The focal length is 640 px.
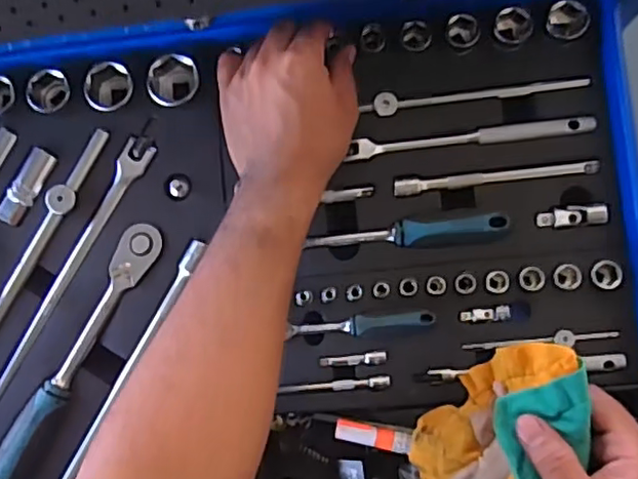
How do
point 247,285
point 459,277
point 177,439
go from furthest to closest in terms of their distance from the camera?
1. point 459,277
2. point 247,285
3. point 177,439

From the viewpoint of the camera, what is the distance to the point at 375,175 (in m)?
0.496

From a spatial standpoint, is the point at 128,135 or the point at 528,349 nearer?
the point at 528,349

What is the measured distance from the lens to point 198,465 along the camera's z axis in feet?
1.065

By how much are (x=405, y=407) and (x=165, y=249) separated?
217 millimetres

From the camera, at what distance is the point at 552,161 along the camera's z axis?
1.629ft

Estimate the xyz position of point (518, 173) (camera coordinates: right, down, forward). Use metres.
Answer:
(0.145, -0.047, 0.494)

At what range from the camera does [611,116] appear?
49.1cm

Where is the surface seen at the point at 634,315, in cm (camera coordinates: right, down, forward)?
(21.8, 5.5, 47.0)

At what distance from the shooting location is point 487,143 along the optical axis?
0.498 meters

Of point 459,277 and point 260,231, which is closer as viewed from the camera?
point 260,231

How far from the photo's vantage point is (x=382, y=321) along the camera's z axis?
0.475 m

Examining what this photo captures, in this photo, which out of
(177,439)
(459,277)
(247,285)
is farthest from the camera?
(459,277)

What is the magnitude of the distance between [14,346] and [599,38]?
503mm

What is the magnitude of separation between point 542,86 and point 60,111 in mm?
378

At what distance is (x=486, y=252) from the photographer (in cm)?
47.6

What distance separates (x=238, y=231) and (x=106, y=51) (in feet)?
0.696

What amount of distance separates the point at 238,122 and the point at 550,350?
25.3 centimetres

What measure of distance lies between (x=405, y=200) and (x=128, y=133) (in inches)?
8.87

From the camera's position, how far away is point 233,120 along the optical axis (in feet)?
1.510

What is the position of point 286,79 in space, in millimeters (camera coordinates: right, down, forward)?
(-23, -105, 429)

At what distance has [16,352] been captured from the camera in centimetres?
48.2

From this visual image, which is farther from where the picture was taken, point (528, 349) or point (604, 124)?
point (604, 124)
